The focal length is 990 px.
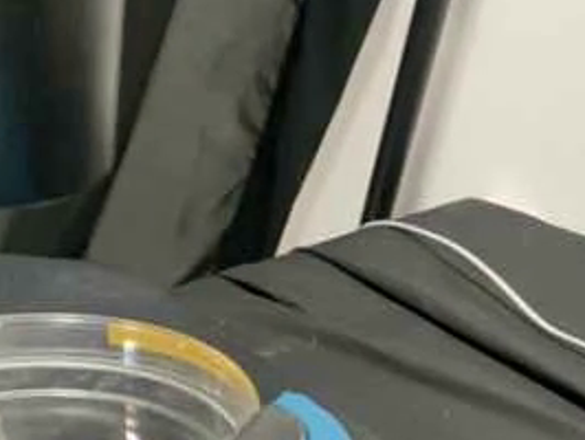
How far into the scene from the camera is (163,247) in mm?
1099

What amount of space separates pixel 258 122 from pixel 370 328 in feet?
1.436

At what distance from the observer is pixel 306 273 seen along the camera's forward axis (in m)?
0.726

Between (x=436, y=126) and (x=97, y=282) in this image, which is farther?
(x=436, y=126)

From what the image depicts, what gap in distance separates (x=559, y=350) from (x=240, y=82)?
48.9 centimetres

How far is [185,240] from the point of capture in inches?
43.45

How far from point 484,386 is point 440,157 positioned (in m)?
0.373

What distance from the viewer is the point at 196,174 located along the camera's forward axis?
1074 mm

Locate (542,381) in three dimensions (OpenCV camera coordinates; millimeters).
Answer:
(166, 107, 649)

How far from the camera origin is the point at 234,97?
104.5 centimetres

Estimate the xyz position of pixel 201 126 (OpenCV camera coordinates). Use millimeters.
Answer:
(-95, -96, 1048)

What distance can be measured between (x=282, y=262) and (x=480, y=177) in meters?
0.282

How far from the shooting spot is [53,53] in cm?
14.4

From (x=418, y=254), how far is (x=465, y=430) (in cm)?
22.8

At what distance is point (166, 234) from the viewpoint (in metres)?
1.093

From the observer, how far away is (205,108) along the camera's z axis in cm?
104.1

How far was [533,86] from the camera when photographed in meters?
0.887

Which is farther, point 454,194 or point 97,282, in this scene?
point 454,194

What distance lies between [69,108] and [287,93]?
88.7 cm

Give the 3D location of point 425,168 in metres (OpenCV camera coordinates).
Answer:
(0.129, -0.050, 0.973)
